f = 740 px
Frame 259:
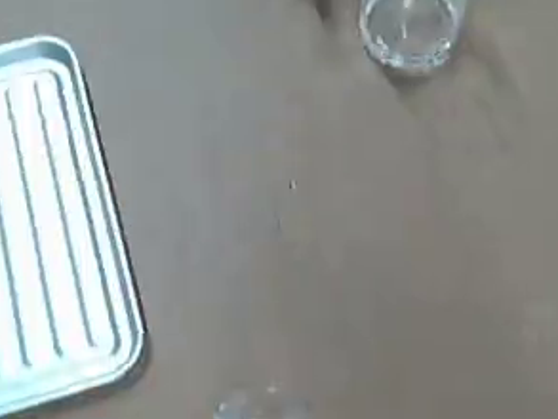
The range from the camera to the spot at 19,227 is 47.9 cm.
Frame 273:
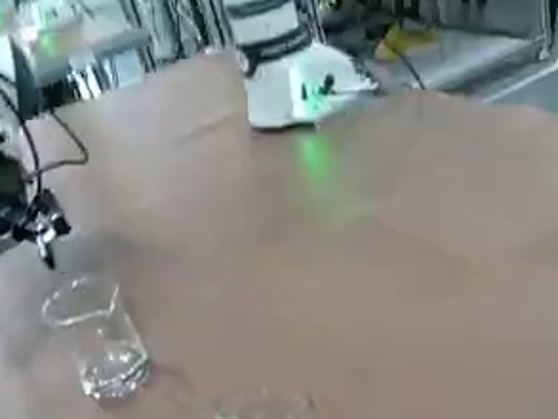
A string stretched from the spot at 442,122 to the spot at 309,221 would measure 30.4 cm.
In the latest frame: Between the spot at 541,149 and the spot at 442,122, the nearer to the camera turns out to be the spot at 541,149.
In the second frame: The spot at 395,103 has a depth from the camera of 123.2 cm.
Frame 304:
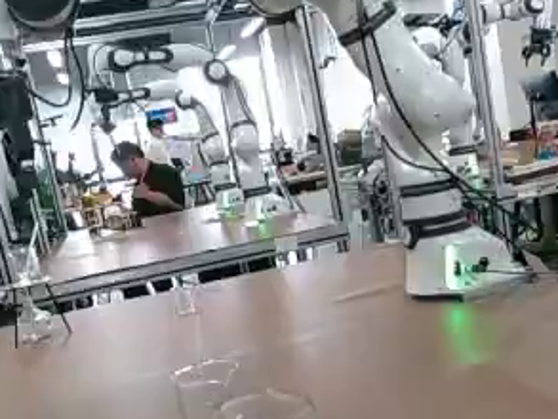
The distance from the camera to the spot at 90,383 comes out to 119.7 cm.
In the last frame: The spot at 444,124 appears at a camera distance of 124.0 cm.
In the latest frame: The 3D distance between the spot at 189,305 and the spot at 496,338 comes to 83.3 cm.
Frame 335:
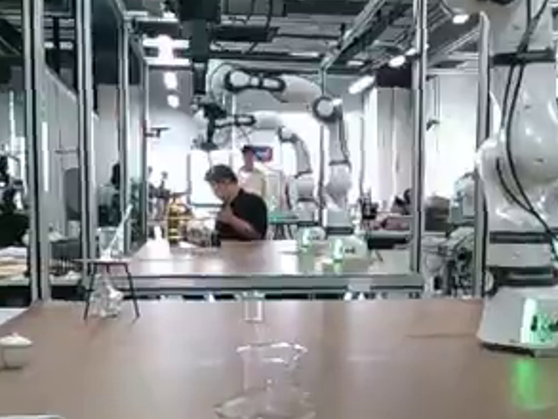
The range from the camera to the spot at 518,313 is 126.3 cm.
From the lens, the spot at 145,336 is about 140.7 cm away.
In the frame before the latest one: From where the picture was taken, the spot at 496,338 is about 102.0 cm away.
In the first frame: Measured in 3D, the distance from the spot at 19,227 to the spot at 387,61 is 27.0 cm.
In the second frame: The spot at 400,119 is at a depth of 116.4 cm.
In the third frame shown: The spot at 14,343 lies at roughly 163.8 cm from the camera.
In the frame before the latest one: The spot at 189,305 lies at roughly 167.9 cm from the camera.
